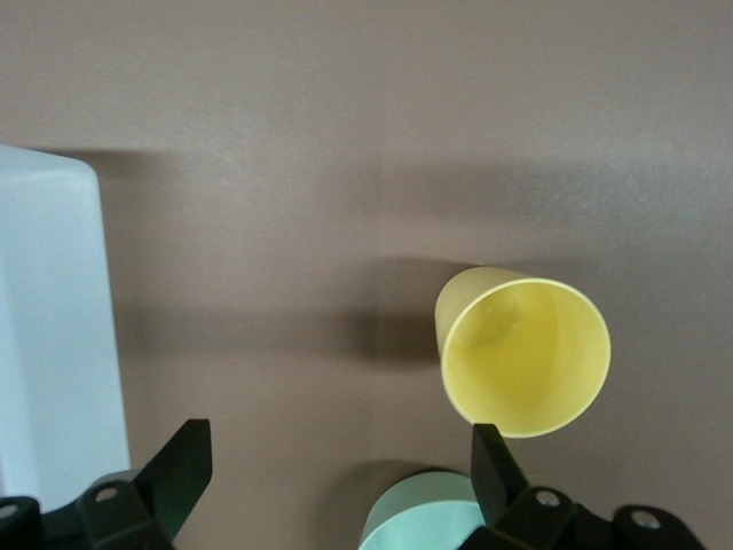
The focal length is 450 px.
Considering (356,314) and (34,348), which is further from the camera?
(356,314)

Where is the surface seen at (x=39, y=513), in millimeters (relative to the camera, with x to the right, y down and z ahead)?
(-77, 54, 103)

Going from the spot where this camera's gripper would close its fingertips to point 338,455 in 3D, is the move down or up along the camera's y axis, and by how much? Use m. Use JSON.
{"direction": "down", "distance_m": 0.055}

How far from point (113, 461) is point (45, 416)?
0.082m

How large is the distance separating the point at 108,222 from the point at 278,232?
0.101 m

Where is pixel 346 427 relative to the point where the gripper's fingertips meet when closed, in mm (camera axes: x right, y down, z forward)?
(-5, 35, 126)

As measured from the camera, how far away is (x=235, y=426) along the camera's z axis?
28.9 cm

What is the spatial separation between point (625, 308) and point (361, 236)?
172 millimetres

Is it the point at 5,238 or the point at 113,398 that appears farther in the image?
the point at 113,398

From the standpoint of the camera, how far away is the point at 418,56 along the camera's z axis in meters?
0.244

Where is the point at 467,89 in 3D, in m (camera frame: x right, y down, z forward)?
(0.055, -0.107, 0.248)

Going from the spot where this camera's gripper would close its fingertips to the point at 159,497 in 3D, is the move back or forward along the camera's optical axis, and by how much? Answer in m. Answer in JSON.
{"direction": "back", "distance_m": 0.049}

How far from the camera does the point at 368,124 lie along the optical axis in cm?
25.1

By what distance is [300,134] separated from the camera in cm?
25.1

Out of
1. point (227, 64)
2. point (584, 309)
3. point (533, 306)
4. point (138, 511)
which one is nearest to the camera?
point (138, 511)

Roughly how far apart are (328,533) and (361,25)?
0.323 m

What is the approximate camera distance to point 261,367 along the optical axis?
28.1 cm

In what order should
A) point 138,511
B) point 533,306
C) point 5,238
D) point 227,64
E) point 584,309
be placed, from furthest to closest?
1. point 533,306
2. point 227,64
3. point 584,309
4. point 5,238
5. point 138,511

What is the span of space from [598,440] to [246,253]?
26.0 cm

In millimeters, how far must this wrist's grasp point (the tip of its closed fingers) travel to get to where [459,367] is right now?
111

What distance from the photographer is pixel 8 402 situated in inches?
7.35

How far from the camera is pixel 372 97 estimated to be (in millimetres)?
248

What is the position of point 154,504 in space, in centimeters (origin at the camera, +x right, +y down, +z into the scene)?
(-5.6, 5.8, 11.3)

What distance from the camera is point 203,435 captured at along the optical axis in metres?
0.145

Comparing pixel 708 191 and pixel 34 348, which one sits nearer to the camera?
pixel 34 348

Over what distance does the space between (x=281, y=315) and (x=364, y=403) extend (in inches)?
3.10

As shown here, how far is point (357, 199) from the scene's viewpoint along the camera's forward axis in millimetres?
260
